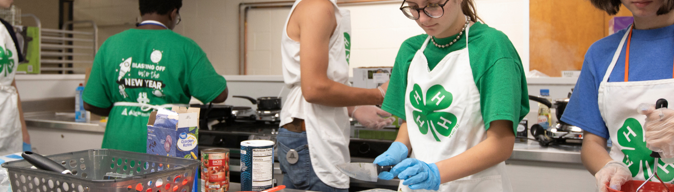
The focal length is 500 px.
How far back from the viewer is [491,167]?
1248mm

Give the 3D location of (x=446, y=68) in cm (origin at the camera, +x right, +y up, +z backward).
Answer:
(27, 7, -123)

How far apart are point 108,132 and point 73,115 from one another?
160cm

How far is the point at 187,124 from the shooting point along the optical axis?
3.76 ft

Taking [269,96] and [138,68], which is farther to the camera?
[269,96]

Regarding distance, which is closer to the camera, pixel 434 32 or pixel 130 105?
pixel 434 32

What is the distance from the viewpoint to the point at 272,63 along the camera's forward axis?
5.78m

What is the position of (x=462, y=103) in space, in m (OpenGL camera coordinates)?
(0.30, -0.02, -1.21)

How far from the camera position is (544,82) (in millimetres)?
2506

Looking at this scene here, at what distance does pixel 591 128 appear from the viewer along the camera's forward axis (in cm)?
124

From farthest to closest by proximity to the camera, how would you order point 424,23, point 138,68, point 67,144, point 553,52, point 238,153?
point 553,52 → point 67,144 → point 238,153 → point 138,68 → point 424,23

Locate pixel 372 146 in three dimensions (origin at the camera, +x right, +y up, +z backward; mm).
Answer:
(155, -217, -2173)

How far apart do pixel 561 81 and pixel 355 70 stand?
1025mm

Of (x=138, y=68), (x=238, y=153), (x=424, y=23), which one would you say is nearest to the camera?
(x=424, y=23)

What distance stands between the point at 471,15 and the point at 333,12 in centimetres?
52

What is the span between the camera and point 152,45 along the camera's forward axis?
6.40ft

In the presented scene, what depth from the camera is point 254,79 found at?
3200mm

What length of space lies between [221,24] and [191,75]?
13.4 ft

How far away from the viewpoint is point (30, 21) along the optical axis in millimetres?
5853

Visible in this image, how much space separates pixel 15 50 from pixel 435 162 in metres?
2.26

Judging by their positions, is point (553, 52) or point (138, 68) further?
point (553, 52)

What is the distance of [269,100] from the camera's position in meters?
2.64

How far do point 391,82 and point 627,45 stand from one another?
60 centimetres
